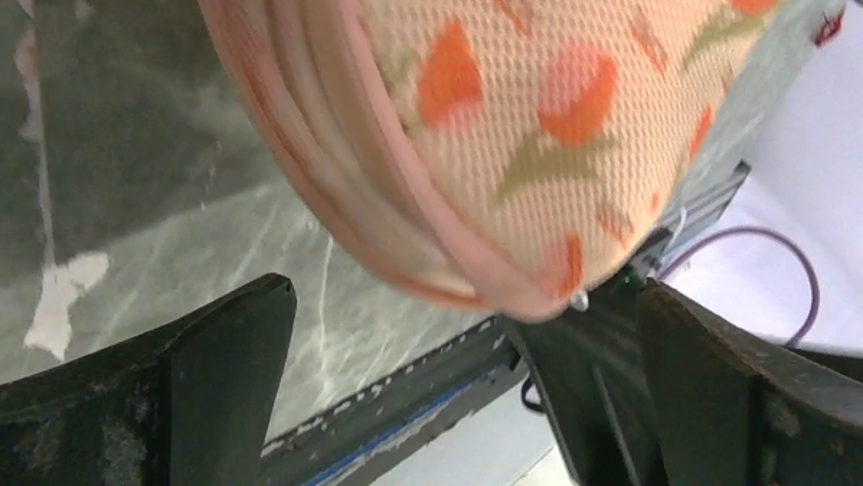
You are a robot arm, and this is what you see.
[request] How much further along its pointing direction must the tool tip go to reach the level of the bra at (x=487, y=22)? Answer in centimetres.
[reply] 1.1
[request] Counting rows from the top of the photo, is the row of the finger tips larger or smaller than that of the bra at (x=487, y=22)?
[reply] larger
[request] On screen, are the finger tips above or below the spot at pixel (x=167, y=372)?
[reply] above
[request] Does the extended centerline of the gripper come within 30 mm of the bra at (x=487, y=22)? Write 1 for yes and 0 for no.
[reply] 0
